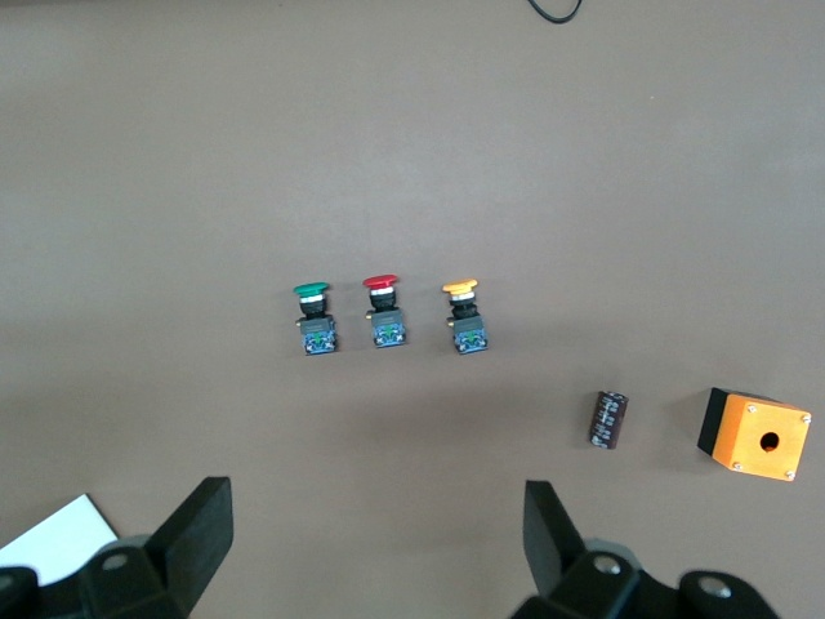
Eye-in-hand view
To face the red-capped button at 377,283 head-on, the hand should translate 3 cm to the left and 5 cm up.
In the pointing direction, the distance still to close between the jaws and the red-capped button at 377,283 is 39 cm.
